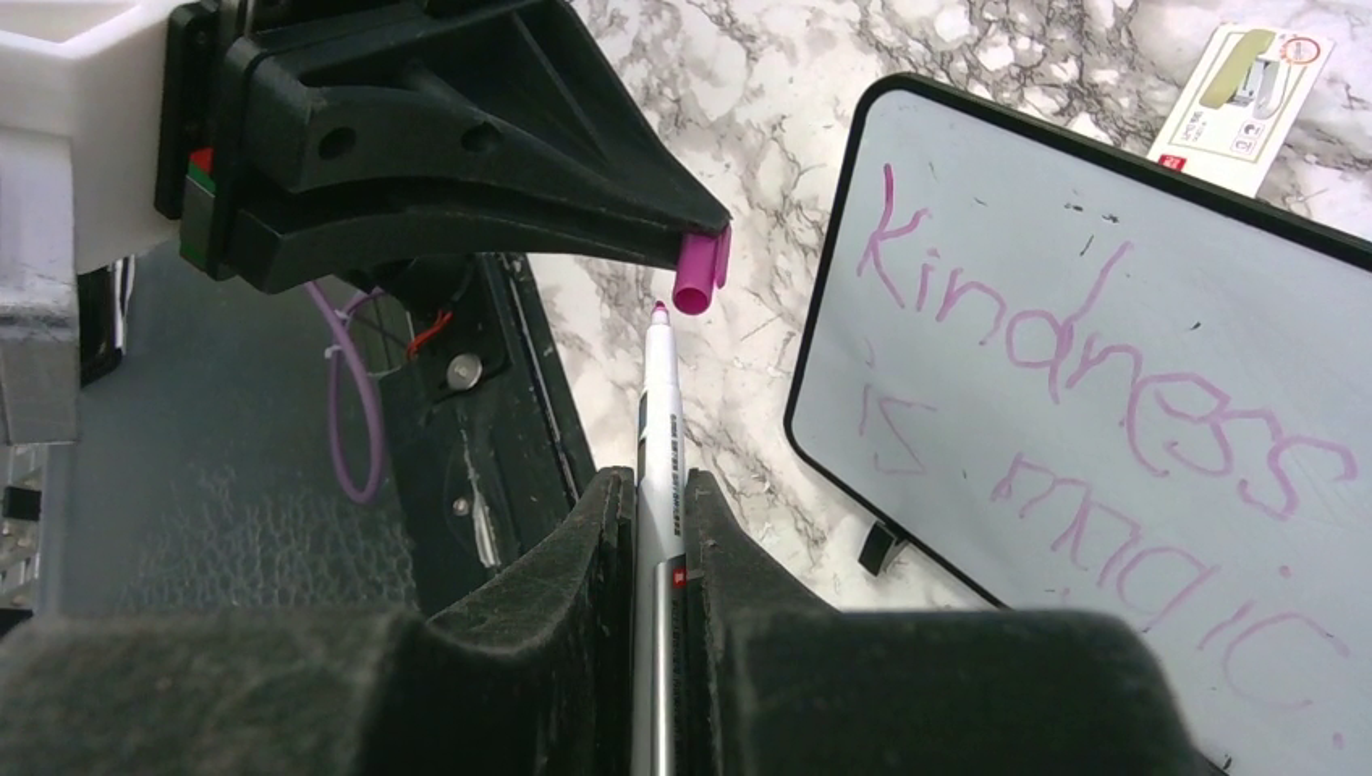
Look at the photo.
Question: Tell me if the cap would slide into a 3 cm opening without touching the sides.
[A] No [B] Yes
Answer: B

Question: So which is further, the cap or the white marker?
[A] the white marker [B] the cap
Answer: B

